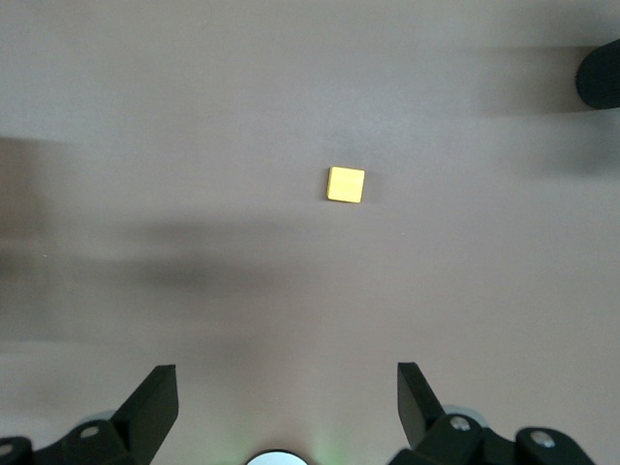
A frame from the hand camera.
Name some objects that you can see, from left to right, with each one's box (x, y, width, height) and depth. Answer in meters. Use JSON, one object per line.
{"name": "yellow cube", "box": [327, 167, 38, 35], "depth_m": 0.574}
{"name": "black cylinder", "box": [575, 40, 45, 69], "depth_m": 0.551}

